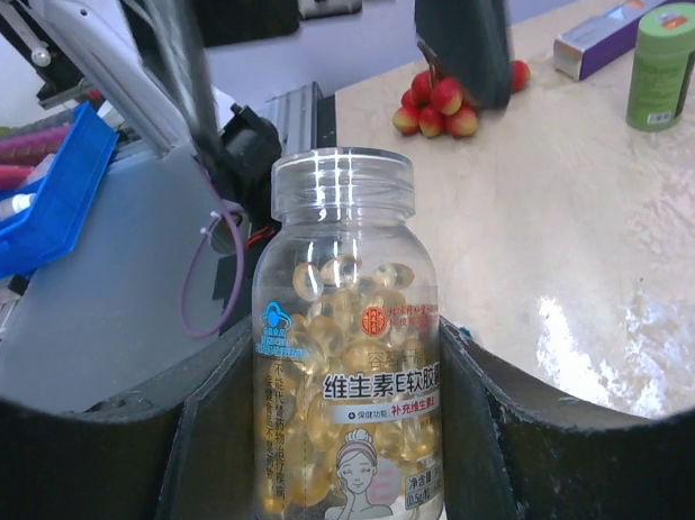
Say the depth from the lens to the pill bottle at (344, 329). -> 9.8 centimetres
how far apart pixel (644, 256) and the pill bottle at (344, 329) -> 38.7 centimetres
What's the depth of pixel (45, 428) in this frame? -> 4.2 centimetres
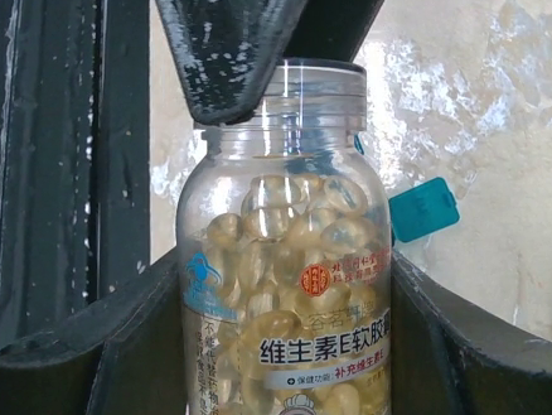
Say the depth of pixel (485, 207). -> 31.4 centimetres
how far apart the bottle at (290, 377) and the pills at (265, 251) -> 2.6 centimetres
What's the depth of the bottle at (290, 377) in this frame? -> 9.9 centimetres
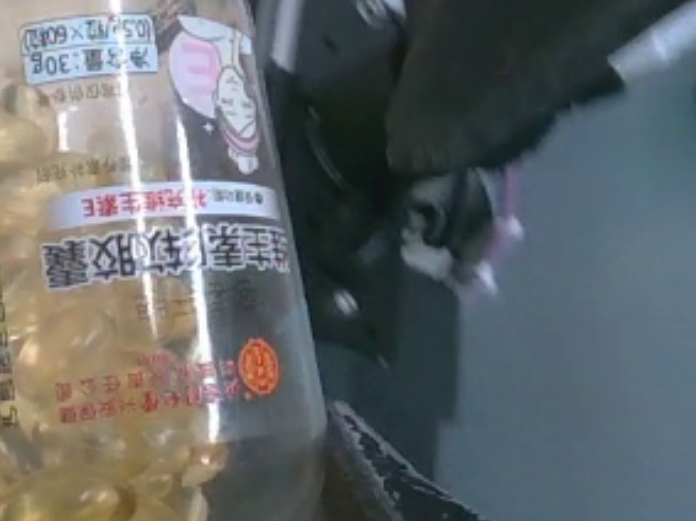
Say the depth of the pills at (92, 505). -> 10.1 centimetres
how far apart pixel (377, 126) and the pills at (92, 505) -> 32.9 centimetres
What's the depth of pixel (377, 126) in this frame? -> 41.7 centimetres
